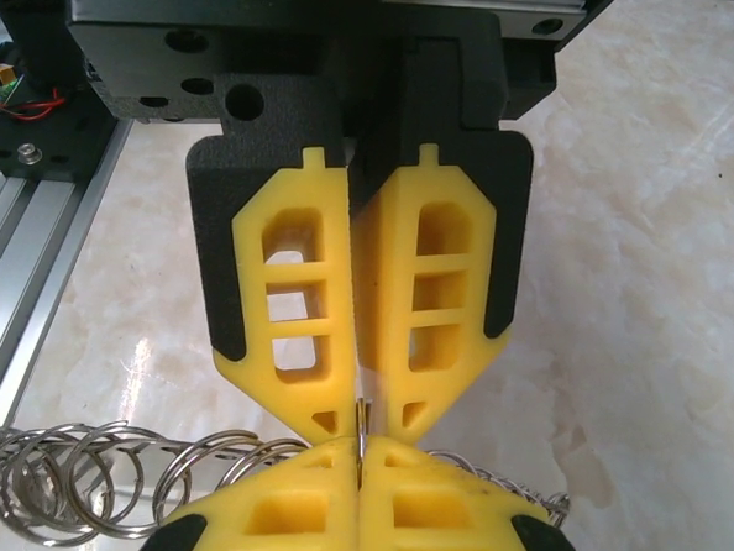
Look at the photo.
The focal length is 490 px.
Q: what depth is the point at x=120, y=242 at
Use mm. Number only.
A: 282
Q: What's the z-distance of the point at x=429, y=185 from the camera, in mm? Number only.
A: 89
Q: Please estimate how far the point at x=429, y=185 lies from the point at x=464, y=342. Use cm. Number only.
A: 3.2
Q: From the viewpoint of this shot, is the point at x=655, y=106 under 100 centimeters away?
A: yes
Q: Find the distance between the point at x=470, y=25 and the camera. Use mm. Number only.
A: 86
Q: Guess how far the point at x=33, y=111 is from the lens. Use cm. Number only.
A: 31.9
